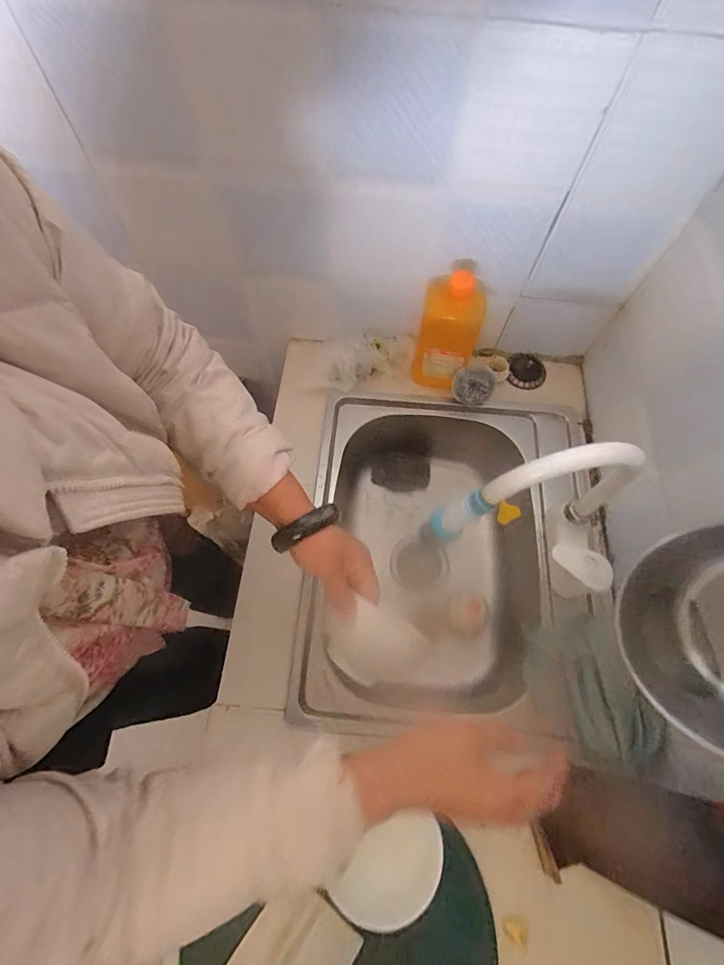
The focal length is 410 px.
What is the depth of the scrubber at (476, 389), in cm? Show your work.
Edge pixels: (451, 386), (494, 386)
True span ≈ 7.1 cm
Span in the image = 494 − 451 = 43 px
Distance = focal length × true span / span in the image = 410 × 7.1 / 43 = 67.7 cm
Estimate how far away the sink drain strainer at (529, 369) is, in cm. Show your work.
Edge pixels: (508, 371), (546, 371)
True span ≈ 6.7 cm
Span in the image = 546 − 508 = 38 px
Distance = focal length × true span / span in the image = 410 × 6.7 / 38 = 72.3 cm
